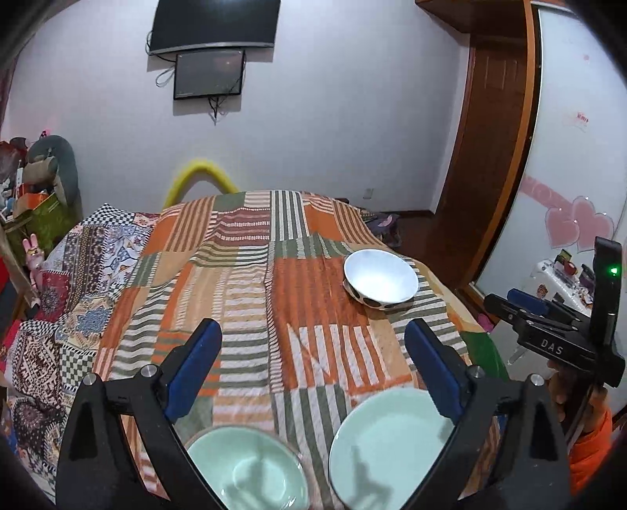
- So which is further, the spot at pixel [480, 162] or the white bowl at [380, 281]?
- The spot at pixel [480, 162].
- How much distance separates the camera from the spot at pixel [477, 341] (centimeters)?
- That's 37.0 cm.
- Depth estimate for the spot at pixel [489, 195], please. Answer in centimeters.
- The depth is 154.9 cm.
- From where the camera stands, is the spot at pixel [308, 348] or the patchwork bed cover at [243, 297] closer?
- The spot at pixel [308, 348] is in front.
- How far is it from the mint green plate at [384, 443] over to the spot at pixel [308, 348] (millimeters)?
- About 179 mm apart.
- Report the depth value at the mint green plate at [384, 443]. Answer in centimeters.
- 22.6 cm or so.
